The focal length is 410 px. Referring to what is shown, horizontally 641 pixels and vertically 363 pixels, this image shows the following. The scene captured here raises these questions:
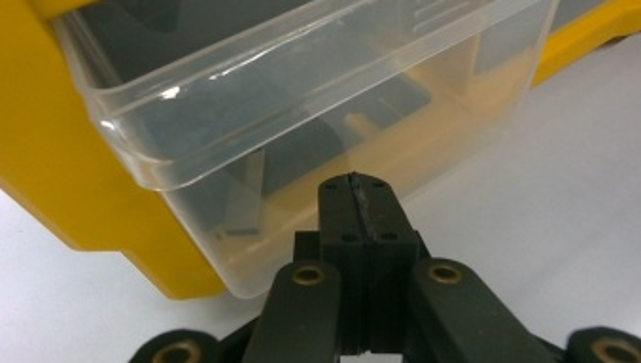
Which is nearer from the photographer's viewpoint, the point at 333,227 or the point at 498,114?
the point at 333,227

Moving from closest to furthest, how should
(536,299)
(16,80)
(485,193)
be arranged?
(16,80) → (536,299) → (485,193)

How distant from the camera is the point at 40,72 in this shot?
0.228 feet

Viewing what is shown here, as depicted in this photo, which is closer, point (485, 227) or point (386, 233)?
point (386, 233)

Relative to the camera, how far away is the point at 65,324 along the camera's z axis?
0.15 m

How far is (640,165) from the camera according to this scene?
16.4 centimetres

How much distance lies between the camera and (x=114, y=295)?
0.15m

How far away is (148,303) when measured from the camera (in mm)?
151

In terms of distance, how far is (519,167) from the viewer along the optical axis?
170mm

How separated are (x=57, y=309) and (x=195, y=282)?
0.218 feet

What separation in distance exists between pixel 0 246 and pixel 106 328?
0.244 ft

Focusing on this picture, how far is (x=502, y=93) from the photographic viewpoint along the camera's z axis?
172 mm

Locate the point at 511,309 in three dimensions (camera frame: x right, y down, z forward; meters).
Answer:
(0.063, 0.042, 0.135)

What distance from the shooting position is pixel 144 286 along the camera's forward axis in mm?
156

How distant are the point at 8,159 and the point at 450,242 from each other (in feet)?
0.44

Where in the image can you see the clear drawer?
(314, 95)

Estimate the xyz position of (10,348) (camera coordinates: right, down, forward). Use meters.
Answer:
(-0.111, 0.060, 0.145)

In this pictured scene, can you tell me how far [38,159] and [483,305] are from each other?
8.3 centimetres
